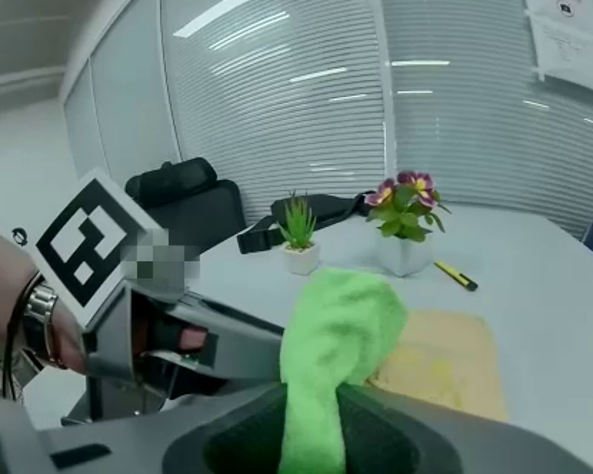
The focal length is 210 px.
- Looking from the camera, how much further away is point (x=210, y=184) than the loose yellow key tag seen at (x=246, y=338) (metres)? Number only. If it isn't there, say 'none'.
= none
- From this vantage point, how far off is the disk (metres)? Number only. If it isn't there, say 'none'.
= none
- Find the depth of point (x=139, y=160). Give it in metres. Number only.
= 1.380
